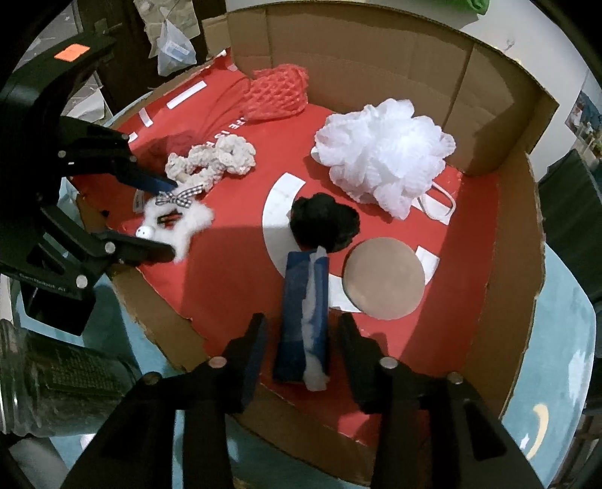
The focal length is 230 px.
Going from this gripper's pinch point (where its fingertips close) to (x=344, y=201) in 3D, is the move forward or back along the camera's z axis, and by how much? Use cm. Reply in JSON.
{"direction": "forward", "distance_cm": 3.8}

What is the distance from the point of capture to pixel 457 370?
8.7 centimetres

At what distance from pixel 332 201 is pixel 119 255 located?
0.432 feet

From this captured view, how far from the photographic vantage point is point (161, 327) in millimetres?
101

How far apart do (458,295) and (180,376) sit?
6.09 inches

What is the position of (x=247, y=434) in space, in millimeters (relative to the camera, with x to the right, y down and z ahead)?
(-32, 103, 106)

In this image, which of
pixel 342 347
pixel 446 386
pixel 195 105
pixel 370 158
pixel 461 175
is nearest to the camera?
pixel 446 386

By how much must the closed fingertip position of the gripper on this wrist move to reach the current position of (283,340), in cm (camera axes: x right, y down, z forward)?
(-1.1, 0.5, -1.3)

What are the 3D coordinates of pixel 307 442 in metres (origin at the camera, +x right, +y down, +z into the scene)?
(0.002, 0.080, 0.079)

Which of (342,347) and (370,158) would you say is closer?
(342,347)

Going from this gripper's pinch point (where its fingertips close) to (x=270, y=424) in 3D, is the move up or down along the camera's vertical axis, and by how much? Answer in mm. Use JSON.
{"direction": "down", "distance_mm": 33}

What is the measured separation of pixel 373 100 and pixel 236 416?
0.884 ft

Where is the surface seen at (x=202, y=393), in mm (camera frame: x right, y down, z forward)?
(-32, 42, 60)

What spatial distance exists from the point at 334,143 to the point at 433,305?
124mm

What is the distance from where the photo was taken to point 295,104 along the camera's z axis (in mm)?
199

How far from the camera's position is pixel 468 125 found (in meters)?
0.139

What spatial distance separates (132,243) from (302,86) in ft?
0.691

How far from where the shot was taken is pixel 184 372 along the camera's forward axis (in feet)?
0.278

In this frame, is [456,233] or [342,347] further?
[456,233]

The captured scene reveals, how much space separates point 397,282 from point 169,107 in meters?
0.296

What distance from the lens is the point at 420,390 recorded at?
0.066 m

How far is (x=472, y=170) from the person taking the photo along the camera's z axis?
6.78 inches

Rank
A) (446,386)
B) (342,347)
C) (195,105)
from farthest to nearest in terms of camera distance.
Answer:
(195,105) → (342,347) → (446,386)

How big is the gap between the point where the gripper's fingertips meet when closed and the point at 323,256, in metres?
0.041

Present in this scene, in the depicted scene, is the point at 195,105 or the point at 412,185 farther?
the point at 195,105

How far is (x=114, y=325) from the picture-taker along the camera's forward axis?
0.436 ft

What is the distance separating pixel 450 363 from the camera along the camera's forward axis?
0.095m
